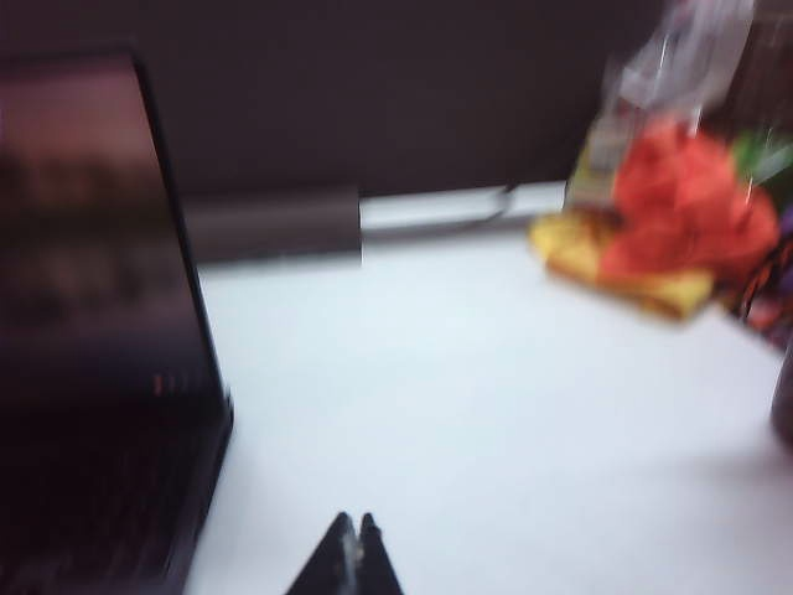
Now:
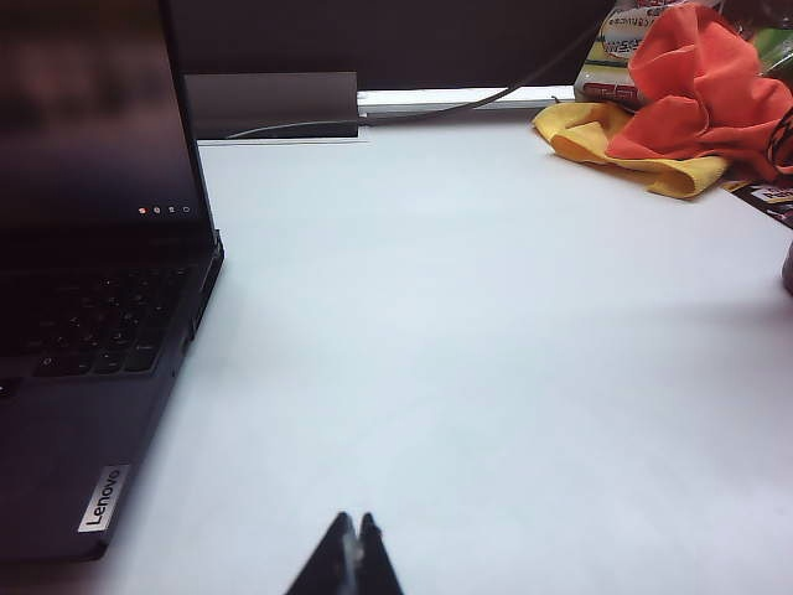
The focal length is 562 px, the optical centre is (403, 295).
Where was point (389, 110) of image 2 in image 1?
[388, 228]
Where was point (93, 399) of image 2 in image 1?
out of view
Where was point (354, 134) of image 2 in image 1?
[359, 256]
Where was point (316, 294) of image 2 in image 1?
[323, 457]
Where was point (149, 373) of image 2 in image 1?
[162, 576]
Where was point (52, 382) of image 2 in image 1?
[72, 589]
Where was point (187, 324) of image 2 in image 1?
[198, 509]
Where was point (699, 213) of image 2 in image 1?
[692, 341]
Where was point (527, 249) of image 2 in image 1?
[526, 392]
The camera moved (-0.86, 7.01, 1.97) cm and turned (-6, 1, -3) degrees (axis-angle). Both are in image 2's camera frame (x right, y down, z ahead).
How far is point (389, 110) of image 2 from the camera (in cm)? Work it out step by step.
In image 1: (388, 228)
Lens distortion: small
Corrected for the turn = (388, 228) rotated by (6, -1, 3) degrees = (383, 166)
Parallax in y = 166 - 110 = 56 px
Pixels from centre = 166 - 295 = -129 px
Depth = (focal length * move down - pixels from centre * move ahead) / parallax = (562 * 7.01 - (-129) * 1.97) / 56 = (3939.62 - (-254.13)) / 56 = 4193.75 / 56 = 74.9 cm
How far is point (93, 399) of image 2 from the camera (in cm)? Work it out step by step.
In image 1: out of view, so can't triangulate
Depth: about 27.7 cm
